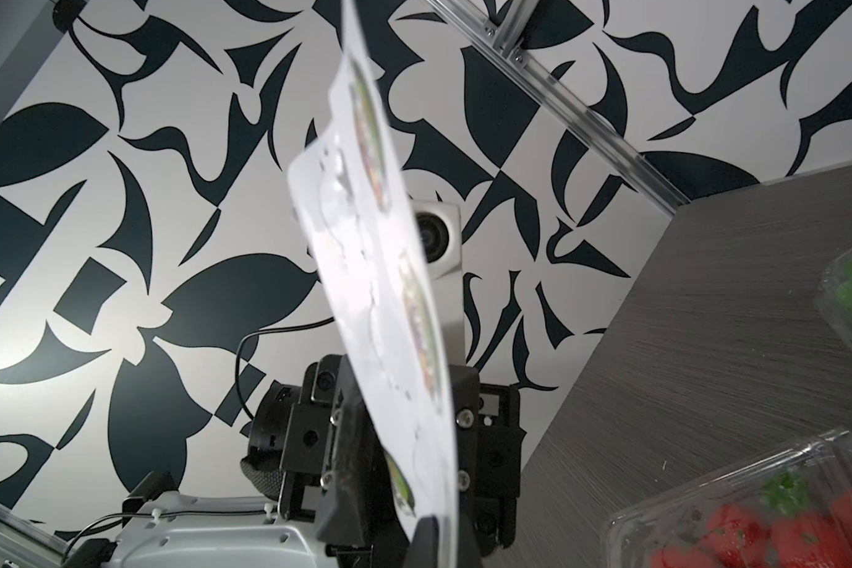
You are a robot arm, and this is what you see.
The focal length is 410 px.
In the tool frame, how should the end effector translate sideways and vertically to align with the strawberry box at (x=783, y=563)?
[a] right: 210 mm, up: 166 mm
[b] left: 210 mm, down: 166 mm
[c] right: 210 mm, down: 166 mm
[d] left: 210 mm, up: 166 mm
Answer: c
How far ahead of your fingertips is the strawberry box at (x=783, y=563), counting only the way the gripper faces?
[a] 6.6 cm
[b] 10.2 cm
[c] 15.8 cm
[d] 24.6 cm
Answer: b
